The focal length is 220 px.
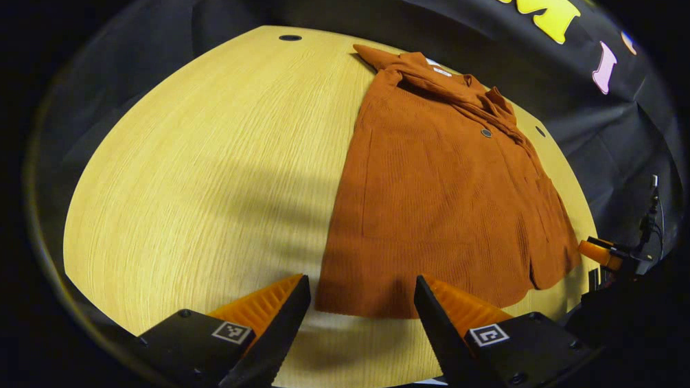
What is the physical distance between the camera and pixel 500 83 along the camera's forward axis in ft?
1.604

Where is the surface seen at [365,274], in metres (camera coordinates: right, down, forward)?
(0.014, 0.069, 0.155)

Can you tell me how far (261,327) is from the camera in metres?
0.078

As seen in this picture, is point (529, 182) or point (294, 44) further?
point (294, 44)

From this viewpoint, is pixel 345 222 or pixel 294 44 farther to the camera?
pixel 294 44

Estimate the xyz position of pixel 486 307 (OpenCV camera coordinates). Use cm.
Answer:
(7.4, 7.1, 8.5)

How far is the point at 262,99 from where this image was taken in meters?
0.237

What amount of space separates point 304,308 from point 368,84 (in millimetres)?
346

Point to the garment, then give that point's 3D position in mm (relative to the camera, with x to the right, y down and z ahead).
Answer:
(439, 202), at (92, 10, 202)

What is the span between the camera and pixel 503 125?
12.87 inches

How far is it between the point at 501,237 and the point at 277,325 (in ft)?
0.768

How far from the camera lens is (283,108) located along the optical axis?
236mm

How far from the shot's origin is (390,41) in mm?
454

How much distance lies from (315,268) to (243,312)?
7.1cm

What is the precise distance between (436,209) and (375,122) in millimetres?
135

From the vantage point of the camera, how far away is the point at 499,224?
20.3 centimetres

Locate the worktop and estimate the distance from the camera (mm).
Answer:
[206, 175], 170 mm

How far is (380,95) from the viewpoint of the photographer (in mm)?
280

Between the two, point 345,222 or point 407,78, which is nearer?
point 345,222
